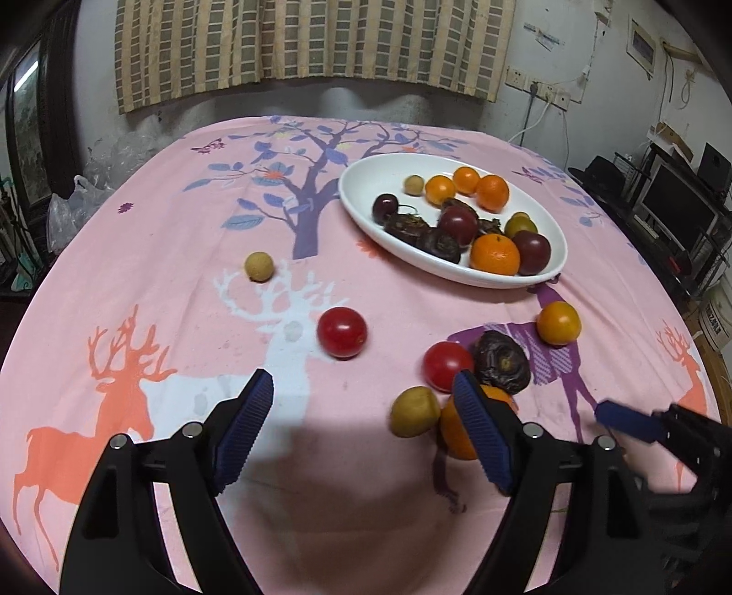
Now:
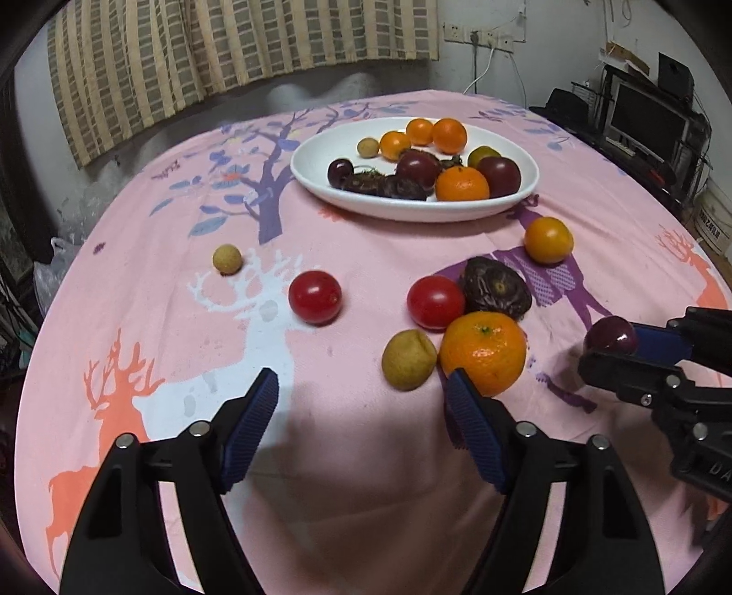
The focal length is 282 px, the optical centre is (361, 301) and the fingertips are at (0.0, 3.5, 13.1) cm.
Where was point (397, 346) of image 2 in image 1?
[409, 401]
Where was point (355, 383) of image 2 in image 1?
[362, 420]
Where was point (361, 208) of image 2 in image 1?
[399, 253]
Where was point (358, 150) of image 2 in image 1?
[404, 185]
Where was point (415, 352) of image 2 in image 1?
[424, 409]
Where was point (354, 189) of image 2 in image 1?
[397, 231]
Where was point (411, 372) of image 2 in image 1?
[417, 425]
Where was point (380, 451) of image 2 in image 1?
[372, 482]
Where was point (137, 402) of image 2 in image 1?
[145, 386]
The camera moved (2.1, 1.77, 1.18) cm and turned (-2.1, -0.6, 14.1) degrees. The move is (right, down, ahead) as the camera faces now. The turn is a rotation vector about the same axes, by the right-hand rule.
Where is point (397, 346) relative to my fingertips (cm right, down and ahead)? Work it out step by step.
Match in image 1: (409, 401)
Lens distortion: too large to triangulate
Depth by eye ≈ 12.8 cm
Right of the camera = (x - centre x) · depth / focal length = (397 - 361) · 12.8 / 282 = 1.6 cm
Down from the camera = (y - centre y) · depth / focal length = (346 - 301) · 12.8 / 282 = 2.0 cm
From the fingertips = (right, down, depth) - fingertips = (1.6, 2.0, 12.8) - (0.0, 3.5, 13.1) = (1.6, -1.5, -0.3) cm
Between the fingers? maybe
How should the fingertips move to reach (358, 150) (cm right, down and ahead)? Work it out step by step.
Match in image 1: (404, 185)
Lens distortion: too large to triangulate
Depth by eye ≈ 29.3 cm
Right of the camera ≈ -0.4 cm
Down from the camera ≈ -17.5 cm
From the fingertips = (right, down, depth) - fingertips = (-0.4, -17.5, 29.3) - (0.0, 3.5, 13.1) = (-0.4, -21.0, 16.2) cm
Between the fingers? no
